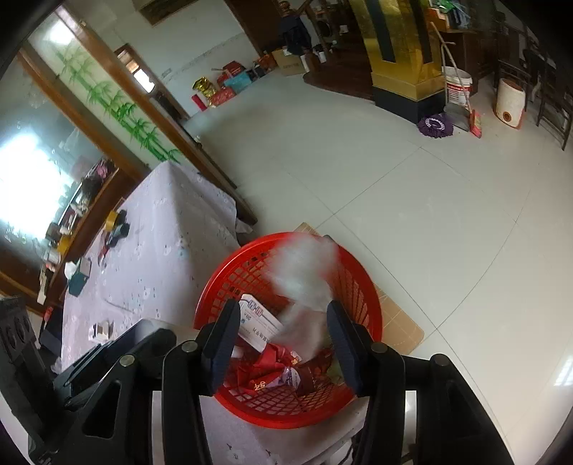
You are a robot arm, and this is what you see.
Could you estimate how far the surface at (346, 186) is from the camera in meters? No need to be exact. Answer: 1.2 m.
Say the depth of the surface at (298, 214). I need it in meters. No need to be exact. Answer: 1.3 m.
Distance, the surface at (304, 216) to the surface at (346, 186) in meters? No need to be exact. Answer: 0.3 m.
